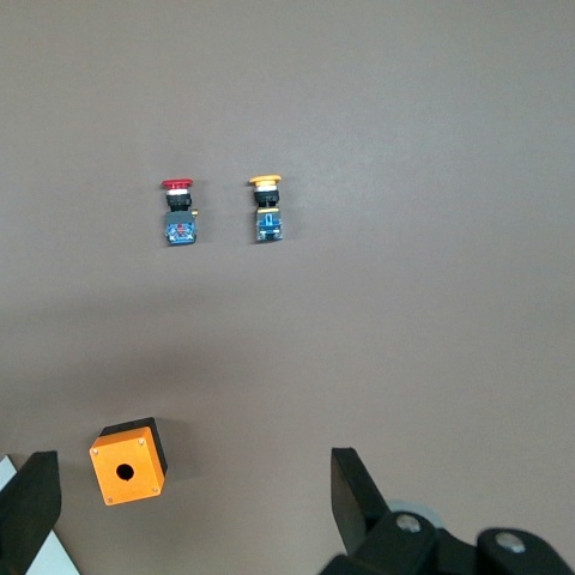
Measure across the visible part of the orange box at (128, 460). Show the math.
Physical size: about 9.4 cm
Opposite edges: (119, 425), (138, 498)
Size in the image = sqrt((138 - 119)^2 + (498 - 425)^2) = 75 px
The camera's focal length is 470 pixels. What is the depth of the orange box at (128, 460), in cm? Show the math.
Depth = focal length * physical size / size in the image = 470 * 9.4 / 75 = 58.9 cm
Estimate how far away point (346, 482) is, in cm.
12.8
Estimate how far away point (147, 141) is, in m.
0.57
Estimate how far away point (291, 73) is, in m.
0.56
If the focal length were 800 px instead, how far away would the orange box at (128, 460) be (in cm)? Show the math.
Depth = focal length * physical size / size in the image = 800 * 9.4 / 75 = 100.3 cm
